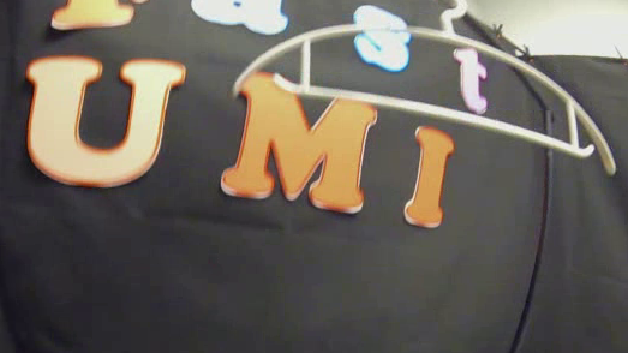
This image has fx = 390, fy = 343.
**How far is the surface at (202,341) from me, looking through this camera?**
About 28.9 inches.

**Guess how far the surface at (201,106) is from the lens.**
About 30.9 inches.

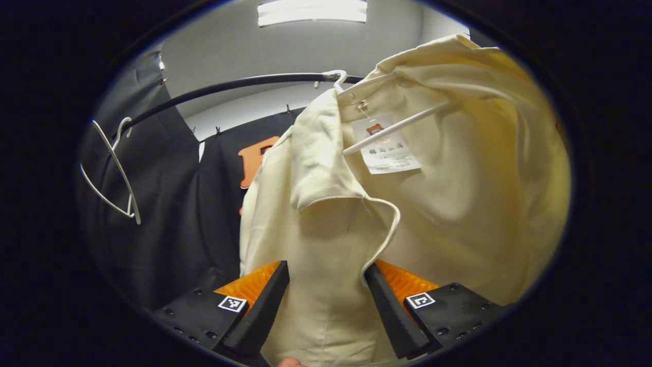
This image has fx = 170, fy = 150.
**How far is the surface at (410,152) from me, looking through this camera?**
About 6.4 inches.

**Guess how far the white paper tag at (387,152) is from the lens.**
About 6.7 inches.

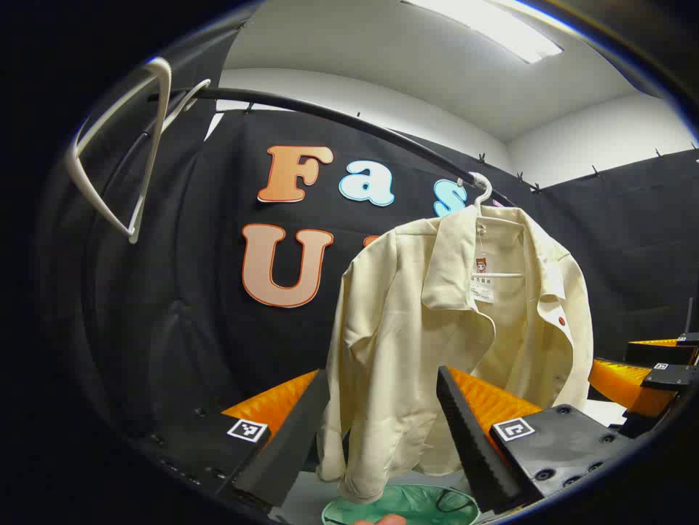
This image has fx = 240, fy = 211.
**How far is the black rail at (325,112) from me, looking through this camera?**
About 9.3 inches.

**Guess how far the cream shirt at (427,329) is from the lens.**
About 11.7 inches.

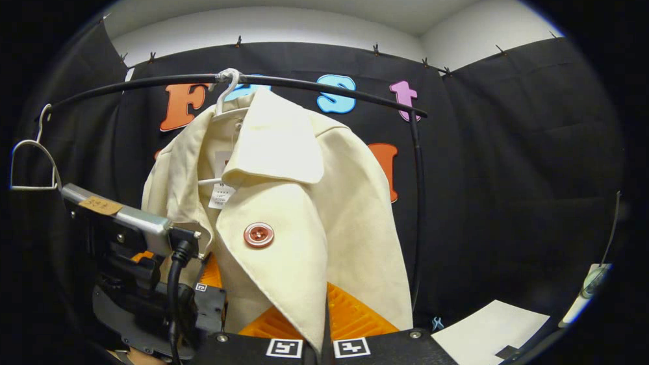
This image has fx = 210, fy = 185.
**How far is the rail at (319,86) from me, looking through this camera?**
About 13.1 inches.

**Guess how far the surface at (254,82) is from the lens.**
About 11.3 inches.

